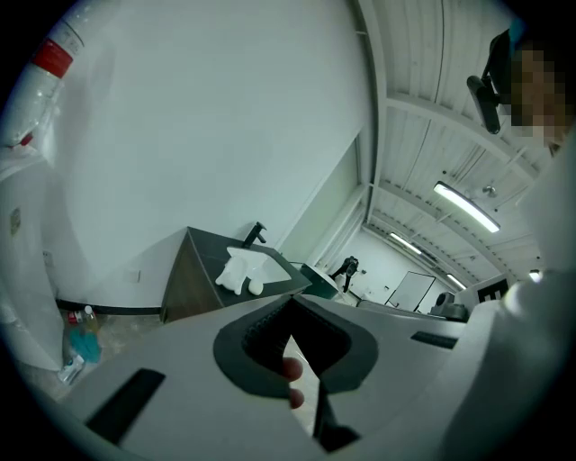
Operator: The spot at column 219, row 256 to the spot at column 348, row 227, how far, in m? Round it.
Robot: 3.58 m
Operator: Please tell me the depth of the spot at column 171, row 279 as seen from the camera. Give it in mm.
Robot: 605 mm
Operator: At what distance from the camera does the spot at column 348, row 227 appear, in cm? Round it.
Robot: 356 cm
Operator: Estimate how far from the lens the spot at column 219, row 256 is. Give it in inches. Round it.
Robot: 23 in
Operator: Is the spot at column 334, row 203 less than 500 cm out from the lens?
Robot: yes
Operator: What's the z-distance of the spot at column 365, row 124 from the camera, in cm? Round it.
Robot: 127 cm
